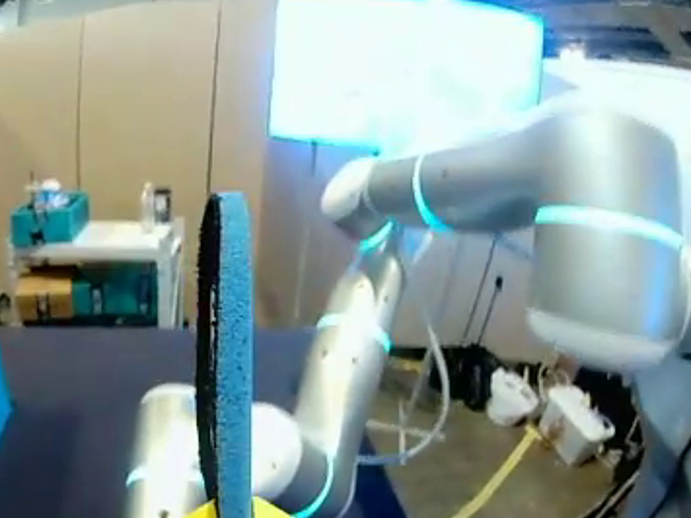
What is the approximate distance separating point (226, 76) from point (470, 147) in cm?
185.0

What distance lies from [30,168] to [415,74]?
207.3 cm

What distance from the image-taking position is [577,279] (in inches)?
9.20

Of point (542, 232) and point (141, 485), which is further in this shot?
point (141, 485)

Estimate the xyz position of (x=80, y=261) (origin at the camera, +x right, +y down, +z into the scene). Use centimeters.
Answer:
(-119.3, -3.0, 160.9)

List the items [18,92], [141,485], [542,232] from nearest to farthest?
[542,232] < [141,485] < [18,92]

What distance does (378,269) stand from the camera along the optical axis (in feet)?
1.84

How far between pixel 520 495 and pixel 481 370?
78.5cm

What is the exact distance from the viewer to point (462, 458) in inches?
69.48

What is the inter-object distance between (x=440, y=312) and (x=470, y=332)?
0.44 m

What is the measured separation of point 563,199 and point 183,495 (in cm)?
40.3

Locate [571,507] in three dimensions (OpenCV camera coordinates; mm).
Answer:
(1215, 1092, 1551)

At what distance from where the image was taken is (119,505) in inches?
16.41

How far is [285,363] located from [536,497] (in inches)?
61.55

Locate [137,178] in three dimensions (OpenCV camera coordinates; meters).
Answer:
(-1.066, -0.470, 1.964)

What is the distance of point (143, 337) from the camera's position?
2.724 feet

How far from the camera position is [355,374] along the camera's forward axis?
0.46 meters

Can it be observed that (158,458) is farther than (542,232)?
Yes

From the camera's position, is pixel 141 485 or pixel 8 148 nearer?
pixel 141 485

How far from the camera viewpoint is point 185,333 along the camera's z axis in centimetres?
88.6

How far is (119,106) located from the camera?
184.0cm

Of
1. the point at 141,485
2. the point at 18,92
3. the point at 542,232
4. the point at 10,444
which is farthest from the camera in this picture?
the point at 18,92

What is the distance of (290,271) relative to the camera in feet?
7.33
